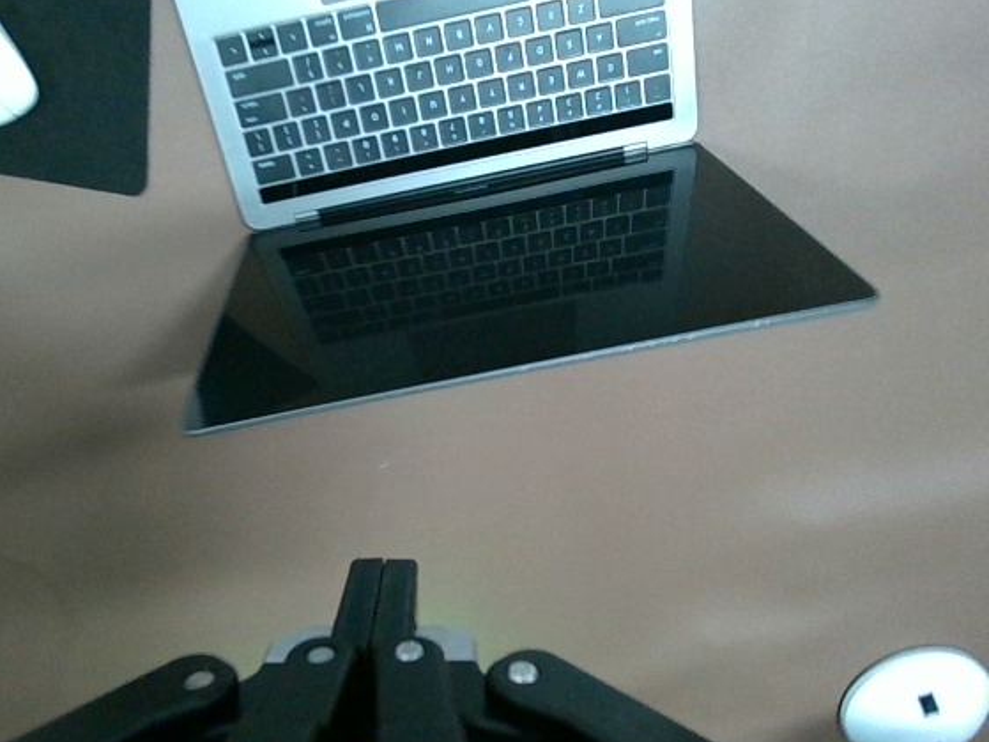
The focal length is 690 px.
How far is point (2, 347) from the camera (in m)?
0.49
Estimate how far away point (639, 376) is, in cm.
51.5
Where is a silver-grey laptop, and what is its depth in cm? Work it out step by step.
Location: (390, 54)
Edges: (199, 69), (692, 47)
Span in pixels = √((692 − 199)² + (69 − 47)²) = 493 px
Real span ≈ 30.4 cm
Depth = focal length × real span / span in pixels = 690 × 30.4 / 493 = 42.5 cm
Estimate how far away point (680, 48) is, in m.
0.42
